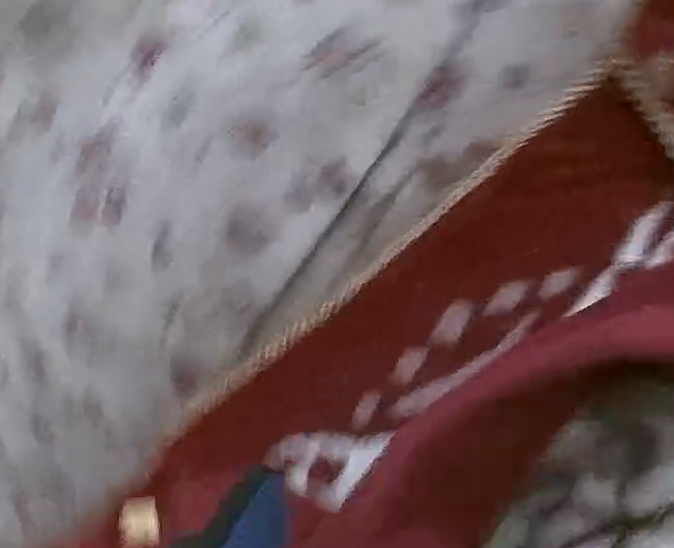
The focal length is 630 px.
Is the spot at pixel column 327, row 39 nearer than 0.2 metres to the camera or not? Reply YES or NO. NO
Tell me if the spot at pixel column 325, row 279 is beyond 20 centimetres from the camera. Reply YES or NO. YES
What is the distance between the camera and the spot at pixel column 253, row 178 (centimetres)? I'd say 37.8 centimetres.
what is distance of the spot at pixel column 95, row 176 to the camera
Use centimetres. Approximately 41.4 centimetres.
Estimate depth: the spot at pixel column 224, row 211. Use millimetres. Roughly 388 millimetres from the viewpoint.
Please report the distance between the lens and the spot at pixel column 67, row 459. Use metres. Its depth is about 0.489 metres.
